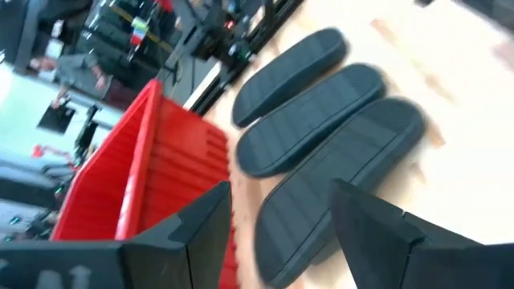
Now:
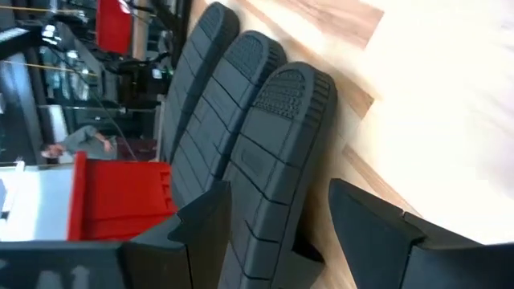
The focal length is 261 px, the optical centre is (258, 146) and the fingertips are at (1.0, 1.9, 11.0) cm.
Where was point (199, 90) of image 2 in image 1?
[293, 91]
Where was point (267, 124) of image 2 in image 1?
[357, 142]
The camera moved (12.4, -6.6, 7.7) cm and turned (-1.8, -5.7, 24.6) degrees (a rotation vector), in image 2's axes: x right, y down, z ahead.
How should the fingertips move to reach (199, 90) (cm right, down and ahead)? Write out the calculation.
In image 1: (293, 91)
Lens distortion: small
Corrected for the turn = (293, 91) rotated by (1.8, 5.7, -24.6) degrees = (291, 66)
Disparity in x = 291 - 199 = 92 px
Pixels from centre = 291 - 258 = 33 px
Depth = (focal length × move right - pixels from centre × move ahead) / disparity = (261 × 12.4 - 33 × 7.7) / 92 = (3236.4 - 254.1) / 92 = 2982.3 / 92 = 32.4 cm
Right of the camera = (x - centre x) × depth / focal length = (199 - 258) × 32.4 / 261 = -7.3 cm
Down from the camera = (y - centre y) × depth / focal length = (90 - 146) × 32.4 / 261 = -7.0 cm
Offset = (right, down, depth) - fingertips = (-7.3, -7.0, 32.4) - (1.0, 1.9, 11.0) = (-8.3, -8.9, 21.4) cm
Would the fingertips close on that exact spot? no
